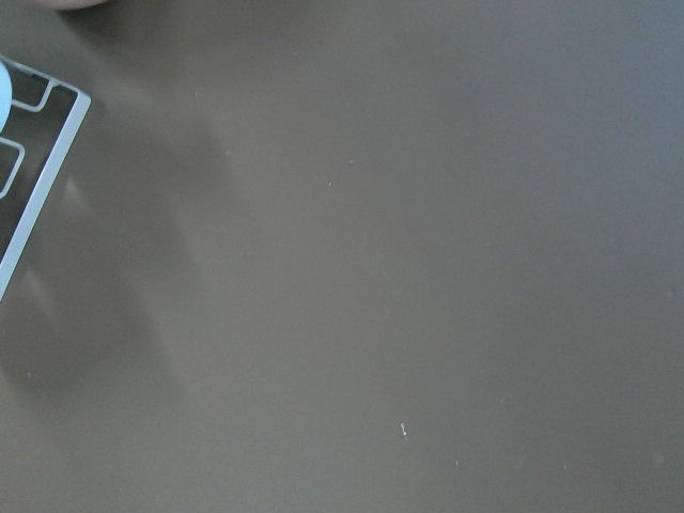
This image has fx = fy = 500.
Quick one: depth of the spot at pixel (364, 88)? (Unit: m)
0.315 meters
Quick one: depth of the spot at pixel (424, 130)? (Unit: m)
0.311 meters
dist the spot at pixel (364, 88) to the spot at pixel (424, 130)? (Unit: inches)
1.8 inches
